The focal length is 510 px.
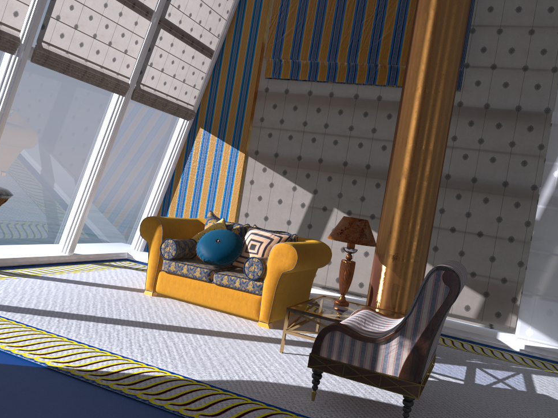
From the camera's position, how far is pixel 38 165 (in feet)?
88.7

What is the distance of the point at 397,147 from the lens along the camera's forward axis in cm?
474

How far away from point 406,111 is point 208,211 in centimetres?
368

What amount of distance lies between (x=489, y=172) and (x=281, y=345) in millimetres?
3552

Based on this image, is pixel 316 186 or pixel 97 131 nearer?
pixel 316 186

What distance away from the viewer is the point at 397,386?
112 inches

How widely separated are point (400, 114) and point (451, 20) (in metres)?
0.93

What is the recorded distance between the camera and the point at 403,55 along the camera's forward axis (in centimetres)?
635

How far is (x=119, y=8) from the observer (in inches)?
224

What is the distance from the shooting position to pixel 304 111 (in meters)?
6.99

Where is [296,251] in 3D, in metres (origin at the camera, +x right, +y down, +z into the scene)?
(0.16, 0.39, 4.63)

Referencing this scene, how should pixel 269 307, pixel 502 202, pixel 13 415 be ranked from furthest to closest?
pixel 502 202 → pixel 269 307 → pixel 13 415

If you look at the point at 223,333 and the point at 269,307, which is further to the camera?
the point at 269,307

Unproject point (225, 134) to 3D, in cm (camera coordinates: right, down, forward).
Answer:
(-77, -108, 742)

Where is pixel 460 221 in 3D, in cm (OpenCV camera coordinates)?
(221, 15, 613)

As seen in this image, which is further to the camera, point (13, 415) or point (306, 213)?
point (306, 213)

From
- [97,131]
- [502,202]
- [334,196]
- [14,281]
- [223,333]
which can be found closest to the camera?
[223,333]

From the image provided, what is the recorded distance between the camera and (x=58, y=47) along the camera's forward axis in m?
5.22

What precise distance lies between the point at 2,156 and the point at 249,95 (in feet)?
74.7

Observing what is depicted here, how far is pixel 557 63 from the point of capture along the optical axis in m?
5.81

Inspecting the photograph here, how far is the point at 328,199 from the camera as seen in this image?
6798mm

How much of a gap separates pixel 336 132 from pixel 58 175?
24.7 m

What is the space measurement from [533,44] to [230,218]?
445 cm
